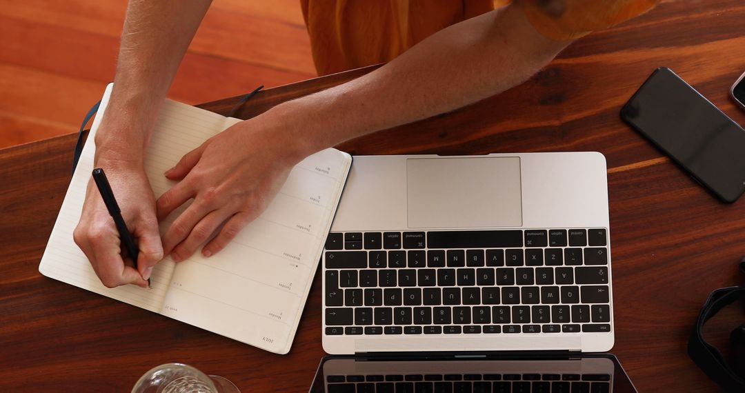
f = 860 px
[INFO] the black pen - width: 0.9 cm
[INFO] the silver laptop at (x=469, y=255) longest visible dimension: 28.1 cm
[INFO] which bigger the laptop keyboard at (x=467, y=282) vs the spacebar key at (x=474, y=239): the laptop keyboard
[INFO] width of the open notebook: 26.0 cm
